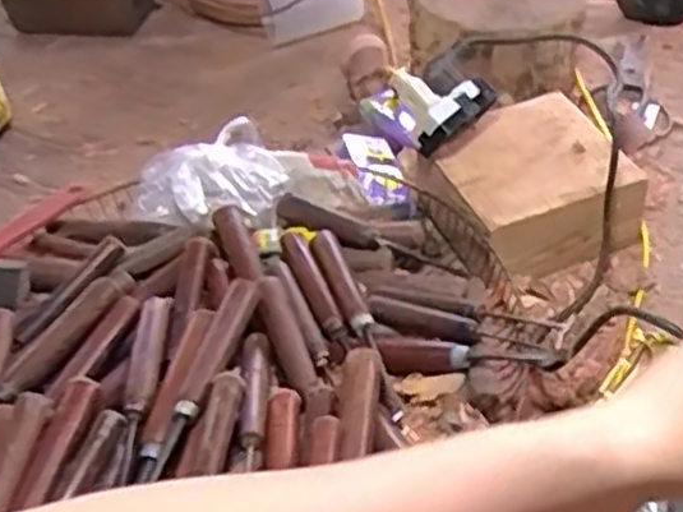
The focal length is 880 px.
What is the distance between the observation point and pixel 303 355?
2.143ft

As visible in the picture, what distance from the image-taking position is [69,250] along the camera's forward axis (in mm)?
797

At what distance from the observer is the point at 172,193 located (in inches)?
31.13

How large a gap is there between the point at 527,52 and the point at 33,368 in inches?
21.22

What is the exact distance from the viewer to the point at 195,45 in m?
1.194

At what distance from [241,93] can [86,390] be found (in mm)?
551

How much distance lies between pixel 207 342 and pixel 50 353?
0.115 m

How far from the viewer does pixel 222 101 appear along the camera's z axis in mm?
1085

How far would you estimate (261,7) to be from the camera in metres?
1.095

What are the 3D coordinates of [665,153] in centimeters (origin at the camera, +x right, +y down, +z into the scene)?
(32.2, -10.2, 83.9)

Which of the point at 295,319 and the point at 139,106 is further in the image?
the point at 139,106

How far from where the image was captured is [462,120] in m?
0.740

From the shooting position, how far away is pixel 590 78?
0.933 meters

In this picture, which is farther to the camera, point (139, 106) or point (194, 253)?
point (139, 106)

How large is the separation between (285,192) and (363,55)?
264 millimetres

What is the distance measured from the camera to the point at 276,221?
77.0cm

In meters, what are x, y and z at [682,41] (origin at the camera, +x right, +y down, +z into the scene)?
(0.401, -0.253, 0.989)

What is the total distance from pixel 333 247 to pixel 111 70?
0.575 m

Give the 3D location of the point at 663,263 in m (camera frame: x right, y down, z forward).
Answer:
(0.278, 0.007, 0.732)

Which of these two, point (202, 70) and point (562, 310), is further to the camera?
point (202, 70)

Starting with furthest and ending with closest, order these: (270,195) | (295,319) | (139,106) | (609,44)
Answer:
1. (139,106)
2. (609,44)
3. (270,195)
4. (295,319)

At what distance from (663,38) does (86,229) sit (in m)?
0.673

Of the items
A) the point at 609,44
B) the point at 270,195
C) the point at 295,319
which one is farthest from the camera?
the point at 609,44
